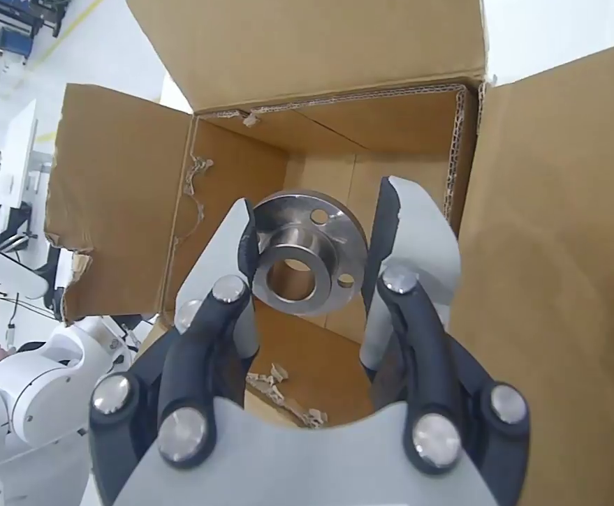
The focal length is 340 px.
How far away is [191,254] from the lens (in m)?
0.398

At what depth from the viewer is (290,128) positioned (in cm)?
34.1

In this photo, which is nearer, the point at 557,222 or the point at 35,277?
the point at 557,222

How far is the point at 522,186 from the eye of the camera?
0.452ft

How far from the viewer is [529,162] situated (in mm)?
135

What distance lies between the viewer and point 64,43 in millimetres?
3644

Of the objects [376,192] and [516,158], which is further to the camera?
[376,192]

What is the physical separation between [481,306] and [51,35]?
5.982 m

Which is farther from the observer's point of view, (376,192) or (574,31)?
(376,192)

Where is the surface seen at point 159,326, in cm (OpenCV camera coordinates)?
(-16.4, 8.0, 37.7)

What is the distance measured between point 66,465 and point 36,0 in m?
5.897

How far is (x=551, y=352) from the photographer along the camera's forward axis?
125 millimetres

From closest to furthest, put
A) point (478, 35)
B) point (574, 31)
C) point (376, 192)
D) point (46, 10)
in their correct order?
point (478, 35)
point (574, 31)
point (376, 192)
point (46, 10)

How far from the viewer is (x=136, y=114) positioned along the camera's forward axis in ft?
1.087

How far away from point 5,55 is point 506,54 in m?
7.411

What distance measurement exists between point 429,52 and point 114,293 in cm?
36.2

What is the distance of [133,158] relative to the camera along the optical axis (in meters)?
0.338

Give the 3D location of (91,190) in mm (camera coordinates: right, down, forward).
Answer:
(-213, -60, 322)

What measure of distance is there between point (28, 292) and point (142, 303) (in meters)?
2.102

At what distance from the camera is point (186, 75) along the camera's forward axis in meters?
0.318

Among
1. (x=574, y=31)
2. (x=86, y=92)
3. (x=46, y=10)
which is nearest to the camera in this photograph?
(x=574, y=31)

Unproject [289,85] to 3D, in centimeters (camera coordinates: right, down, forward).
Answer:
(-1.7, -13.0, 24.9)

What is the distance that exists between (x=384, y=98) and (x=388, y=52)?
0.035 meters
